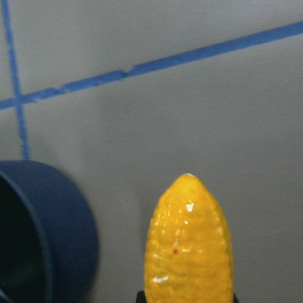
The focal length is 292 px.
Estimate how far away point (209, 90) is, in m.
0.263
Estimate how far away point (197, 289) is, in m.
0.103
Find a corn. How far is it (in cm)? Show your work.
Position in the image: (190, 244)
Opposite edges: (147, 237), (231, 237)
Span in the image = 231 - 147 = 84 px
Actual span ≈ 3.3 cm
Depth = focal length · actual span / span in the image = 292 · 3.3 / 84 = 11.5 cm
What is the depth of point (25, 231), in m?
0.317
